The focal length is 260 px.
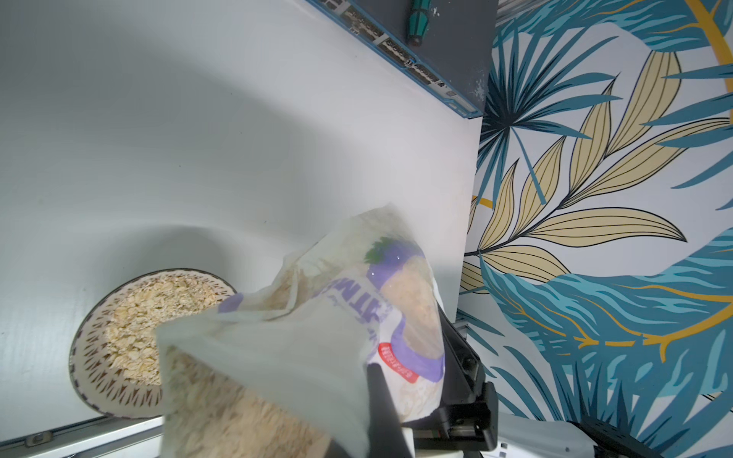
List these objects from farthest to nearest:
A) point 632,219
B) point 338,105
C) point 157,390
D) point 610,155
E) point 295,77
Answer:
point 610,155, point 632,219, point 338,105, point 295,77, point 157,390

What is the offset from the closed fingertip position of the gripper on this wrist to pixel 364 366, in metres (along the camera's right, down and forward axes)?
(-0.001, -0.005, -0.005)

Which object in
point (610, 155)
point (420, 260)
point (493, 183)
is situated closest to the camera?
point (420, 260)

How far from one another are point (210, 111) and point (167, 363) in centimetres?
24.2

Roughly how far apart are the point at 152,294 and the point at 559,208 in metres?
0.66

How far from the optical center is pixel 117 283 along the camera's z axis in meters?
0.23

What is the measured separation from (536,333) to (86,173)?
0.73 m

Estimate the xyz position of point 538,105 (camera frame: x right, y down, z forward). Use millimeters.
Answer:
(387, -258, 574)

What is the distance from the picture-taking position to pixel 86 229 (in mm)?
212

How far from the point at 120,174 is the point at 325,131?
217 millimetres

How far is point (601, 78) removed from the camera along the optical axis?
1.621ft

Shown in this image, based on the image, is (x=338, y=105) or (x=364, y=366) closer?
(x=364, y=366)

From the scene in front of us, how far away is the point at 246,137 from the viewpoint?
0.28 meters

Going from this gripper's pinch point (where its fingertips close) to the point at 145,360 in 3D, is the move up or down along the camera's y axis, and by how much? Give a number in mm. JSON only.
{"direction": "down", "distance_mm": 54}

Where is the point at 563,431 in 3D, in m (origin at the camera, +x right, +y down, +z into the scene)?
(0.264, 0.255, 0.342)

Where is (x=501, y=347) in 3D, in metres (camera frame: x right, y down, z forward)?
(0.317, 0.260, 0.598)

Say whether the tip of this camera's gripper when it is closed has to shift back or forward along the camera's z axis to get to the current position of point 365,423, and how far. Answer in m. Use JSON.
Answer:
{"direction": "back", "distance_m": 0.029}

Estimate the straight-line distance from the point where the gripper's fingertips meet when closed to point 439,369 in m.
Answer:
0.08

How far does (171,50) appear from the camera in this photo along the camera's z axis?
23.6 centimetres

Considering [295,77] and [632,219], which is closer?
[295,77]

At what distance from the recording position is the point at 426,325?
0.15 meters

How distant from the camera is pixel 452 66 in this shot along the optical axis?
450mm

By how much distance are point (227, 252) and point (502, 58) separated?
746mm

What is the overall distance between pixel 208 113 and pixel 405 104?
1.010ft

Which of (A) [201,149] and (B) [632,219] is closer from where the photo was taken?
(A) [201,149]

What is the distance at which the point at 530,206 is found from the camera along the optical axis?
57.0cm

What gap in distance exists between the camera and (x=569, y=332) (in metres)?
0.50
